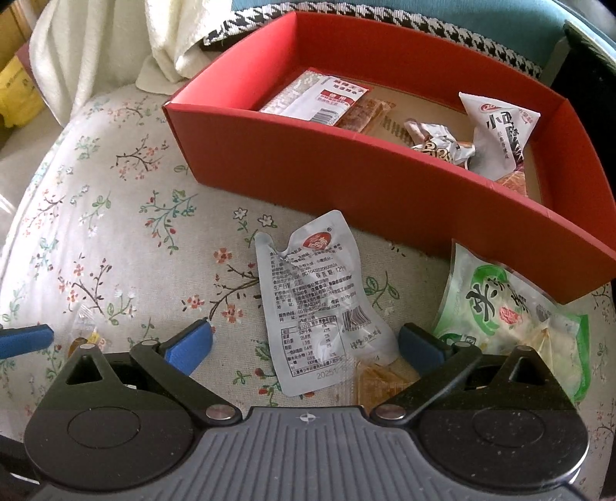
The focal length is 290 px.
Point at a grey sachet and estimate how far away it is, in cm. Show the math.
Location: (320, 304)
Edge pixels: (295, 230), (344, 381)
Span in pixels = sqrt((344 - 295)**2 + (381 - 230)**2) = 159 px
True span ~ 8.4 cm
Distance = focal length * true span / span in pixels = 290 * 8.4 / 159 = 15.3 cm
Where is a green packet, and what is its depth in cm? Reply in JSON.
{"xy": [501, 304], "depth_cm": 11.9}
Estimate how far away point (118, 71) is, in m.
0.250
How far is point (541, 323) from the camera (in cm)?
12.2
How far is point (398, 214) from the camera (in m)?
0.142
